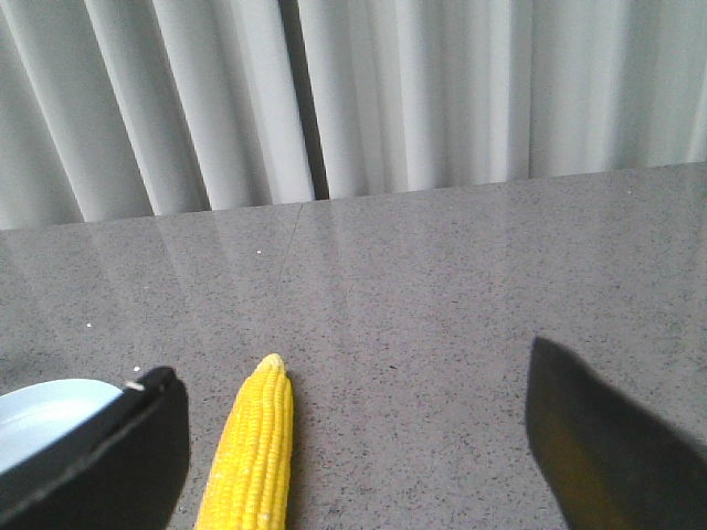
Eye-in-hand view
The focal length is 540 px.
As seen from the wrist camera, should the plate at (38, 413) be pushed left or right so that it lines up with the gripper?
right

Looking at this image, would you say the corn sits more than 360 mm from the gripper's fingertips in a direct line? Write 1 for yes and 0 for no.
0

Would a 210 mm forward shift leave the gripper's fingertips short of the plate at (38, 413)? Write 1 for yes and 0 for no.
1

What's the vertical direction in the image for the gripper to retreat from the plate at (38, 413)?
up

